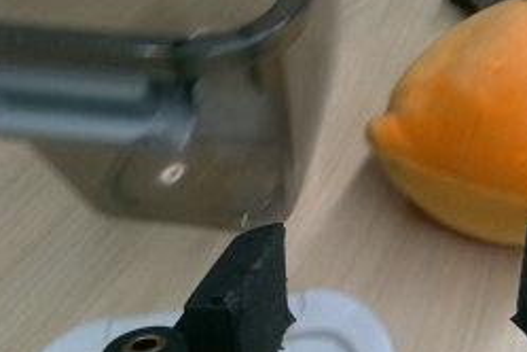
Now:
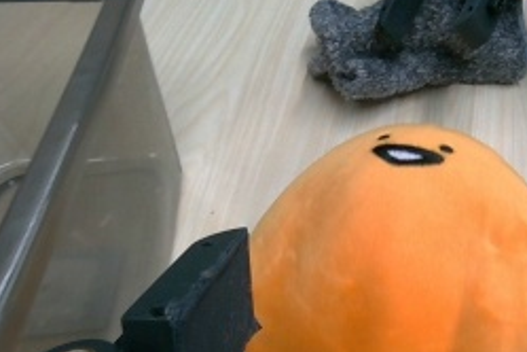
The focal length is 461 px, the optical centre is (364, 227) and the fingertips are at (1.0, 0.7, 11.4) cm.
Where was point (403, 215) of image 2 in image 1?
out of view
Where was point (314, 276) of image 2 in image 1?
[473, 64]
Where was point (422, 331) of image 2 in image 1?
out of view
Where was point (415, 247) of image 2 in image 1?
out of view
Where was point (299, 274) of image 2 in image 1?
[460, 65]
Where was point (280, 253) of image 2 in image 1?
[444, 58]
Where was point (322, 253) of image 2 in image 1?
[480, 51]
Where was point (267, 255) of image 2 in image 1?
[432, 62]
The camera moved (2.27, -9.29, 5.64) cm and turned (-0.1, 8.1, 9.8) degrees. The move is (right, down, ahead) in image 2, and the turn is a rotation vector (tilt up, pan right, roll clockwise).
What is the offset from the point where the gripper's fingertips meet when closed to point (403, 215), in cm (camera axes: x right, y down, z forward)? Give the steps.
In image 1: out of view, so can't triangulate
Depth by eye ≈ 15.3 cm
Right of the camera = (x - centre x) · depth / focal length = (403 - 364) · 15.3 / 461 = 1.3 cm
Down from the camera = (y - centre y) · depth / focal length = (215 - 227) · 15.3 / 461 = -0.4 cm
Offset = (right, down, depth) - fingertips = (1.3, -0.4, 15.3) - (1.0, 0.7, 11.4) = (0.3, -1.1, 3.9) cm
Is that point where the fingertips would close? no
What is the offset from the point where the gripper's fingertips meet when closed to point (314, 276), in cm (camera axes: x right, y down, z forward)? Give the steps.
In image 1: (473, 64)
Lens distortion: small
Corrected for the turn = (473, 64) rotated by (0.1, -8.1, -9.8) degrees = (378, 56)
Parallax in y = 56 - 276 = -220 px
Pixels from centre = 56 - 227 = -171 px
Depth = (focal length · move down - pixels from centre · move ahead) / parallax = (461 · (-9.29) - (-171) · 5.64) / (-220) = (-4282.69 - (-964.44)) / (-220) = -3318.25 / (-220) = 15.1 cm
Right of the camera = (x - centre x) · depth / focal length = (314 - 364) · 15.1 / 461 = -1.6 cm
Down from the camera = (y - centre y) · depth / focal length = (276 - 227) · 15.1 / 461 = 1.6 cm
Offset = (right, down, depth) - fingertips = (-1.6, 1.6, 15.1) - (1.0, 0.7, 11.4) = (-2.6, 0.9, 3.7) cm
Is that point where the fingertips would close? no
